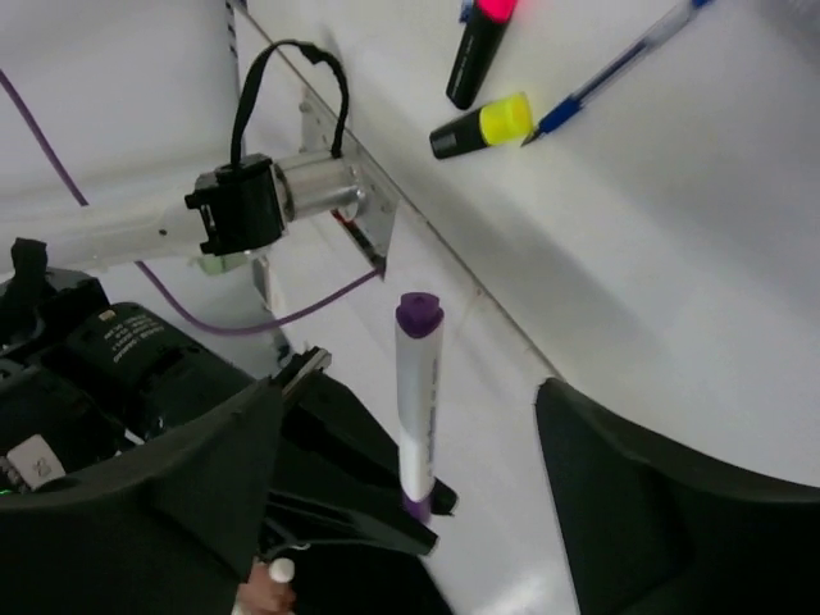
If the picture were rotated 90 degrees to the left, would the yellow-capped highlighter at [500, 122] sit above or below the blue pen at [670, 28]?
Below
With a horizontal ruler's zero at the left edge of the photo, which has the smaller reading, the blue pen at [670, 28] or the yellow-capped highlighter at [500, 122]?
The yellow-capped highlighter
